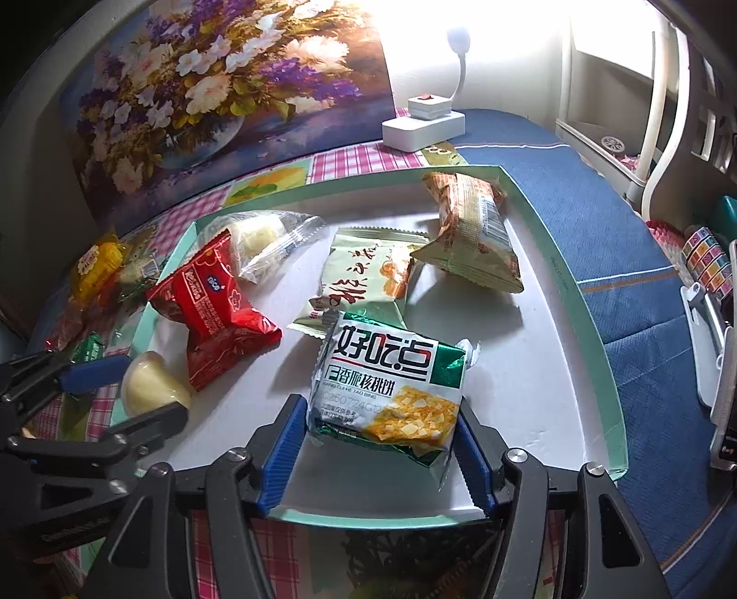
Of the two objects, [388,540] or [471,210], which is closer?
[388,540]

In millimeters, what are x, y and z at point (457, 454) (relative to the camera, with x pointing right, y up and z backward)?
(33, -51, -99)

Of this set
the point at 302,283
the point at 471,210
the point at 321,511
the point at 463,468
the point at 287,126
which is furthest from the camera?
the point at 287,126

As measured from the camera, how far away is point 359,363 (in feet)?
0.386

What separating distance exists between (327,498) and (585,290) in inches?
8.11

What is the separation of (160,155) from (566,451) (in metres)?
0.571

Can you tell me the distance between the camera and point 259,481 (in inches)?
2.69

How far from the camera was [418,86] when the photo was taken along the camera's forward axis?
346mm

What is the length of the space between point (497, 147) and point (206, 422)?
1.326ft

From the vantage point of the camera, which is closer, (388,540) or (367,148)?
(388,540)

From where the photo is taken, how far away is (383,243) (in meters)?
0.178

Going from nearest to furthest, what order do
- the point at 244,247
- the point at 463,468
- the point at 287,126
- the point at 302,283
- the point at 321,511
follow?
the point at 463,468 < the point at 321,511 < the point at 244,247 < the point at 302,283 < the point at 287,126

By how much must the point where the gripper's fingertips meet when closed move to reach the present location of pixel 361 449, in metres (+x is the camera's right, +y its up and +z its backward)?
(-0.007, -0.025, -0.001)

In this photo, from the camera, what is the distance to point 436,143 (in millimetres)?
293

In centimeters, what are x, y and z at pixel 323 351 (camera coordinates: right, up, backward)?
(-2.3, -1.2, -12.7)

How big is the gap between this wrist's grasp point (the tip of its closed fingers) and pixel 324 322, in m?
0.051

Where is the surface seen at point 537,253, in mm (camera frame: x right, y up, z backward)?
(112, 48, -166)

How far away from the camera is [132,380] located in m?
0.128

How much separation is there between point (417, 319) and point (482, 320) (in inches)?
1.51

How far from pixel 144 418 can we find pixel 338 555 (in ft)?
0.387

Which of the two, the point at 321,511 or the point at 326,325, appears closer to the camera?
the point at 321,511

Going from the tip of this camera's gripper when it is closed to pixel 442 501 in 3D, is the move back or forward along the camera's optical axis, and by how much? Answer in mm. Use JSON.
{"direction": "back", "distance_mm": 18}

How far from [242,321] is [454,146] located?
310mm

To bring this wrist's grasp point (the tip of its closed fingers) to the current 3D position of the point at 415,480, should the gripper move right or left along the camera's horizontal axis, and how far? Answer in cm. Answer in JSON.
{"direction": "right", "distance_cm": 1.9}

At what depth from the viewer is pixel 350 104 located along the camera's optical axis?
28.5cm

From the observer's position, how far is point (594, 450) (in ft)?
0.331

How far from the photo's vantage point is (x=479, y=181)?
0.172 m
